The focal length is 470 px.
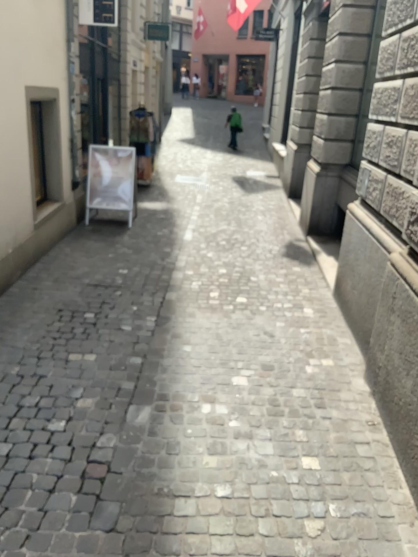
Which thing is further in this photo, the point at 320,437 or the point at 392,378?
the point at 392,378

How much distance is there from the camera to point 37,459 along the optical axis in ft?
7.48

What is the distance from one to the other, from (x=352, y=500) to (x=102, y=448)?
122 cm

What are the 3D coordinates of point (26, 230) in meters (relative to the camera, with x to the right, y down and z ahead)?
(-1.79, -0.41, 4.63)

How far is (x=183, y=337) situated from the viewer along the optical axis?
11.8 feet

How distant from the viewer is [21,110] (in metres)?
4.39

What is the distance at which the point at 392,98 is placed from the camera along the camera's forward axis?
3354mm

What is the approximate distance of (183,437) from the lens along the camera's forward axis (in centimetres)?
249

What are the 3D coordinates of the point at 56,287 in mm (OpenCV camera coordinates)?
(-1416, 139, 4395)

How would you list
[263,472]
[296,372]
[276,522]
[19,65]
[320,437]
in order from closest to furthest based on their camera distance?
[276,522]
[263,472]
[320,437]
[296,372]
[19,65]

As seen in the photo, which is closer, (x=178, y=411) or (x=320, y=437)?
(x=320, y=437)

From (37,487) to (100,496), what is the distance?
0.29 meters

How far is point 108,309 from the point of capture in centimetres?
400

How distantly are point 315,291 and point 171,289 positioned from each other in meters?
1.39

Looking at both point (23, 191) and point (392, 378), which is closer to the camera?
point (392, 378)

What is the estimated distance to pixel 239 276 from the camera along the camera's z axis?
15.9 ft

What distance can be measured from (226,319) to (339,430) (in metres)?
1.52

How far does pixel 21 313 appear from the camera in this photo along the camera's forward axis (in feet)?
12.5

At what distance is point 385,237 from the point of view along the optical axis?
10.3 feet

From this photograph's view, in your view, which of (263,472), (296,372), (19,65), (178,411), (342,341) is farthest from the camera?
(19,65)

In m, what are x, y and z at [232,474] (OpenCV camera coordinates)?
(0.12, 0.97, 2.25)

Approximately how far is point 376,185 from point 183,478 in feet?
8.00

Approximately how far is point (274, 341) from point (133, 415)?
4.46ft
